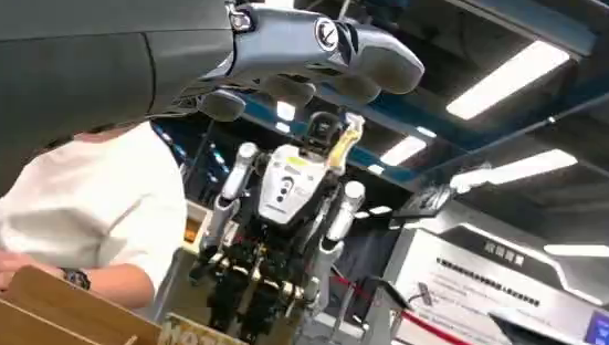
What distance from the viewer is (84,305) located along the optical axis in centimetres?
30.9

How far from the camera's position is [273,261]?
2.049 m

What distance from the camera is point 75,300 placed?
309 millimetres

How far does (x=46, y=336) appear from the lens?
27.0 centimetres
